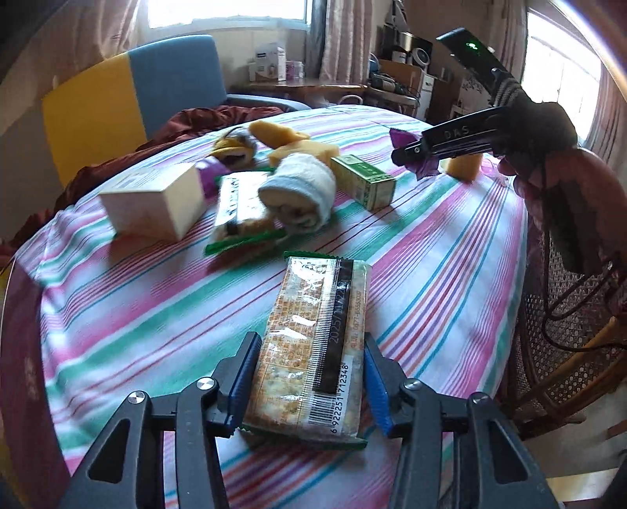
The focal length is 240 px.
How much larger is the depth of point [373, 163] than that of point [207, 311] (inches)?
6.2
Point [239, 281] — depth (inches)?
6.2
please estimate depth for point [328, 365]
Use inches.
3.8
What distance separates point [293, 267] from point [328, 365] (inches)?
2.3
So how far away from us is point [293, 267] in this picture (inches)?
5.2
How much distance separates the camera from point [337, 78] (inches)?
48.4
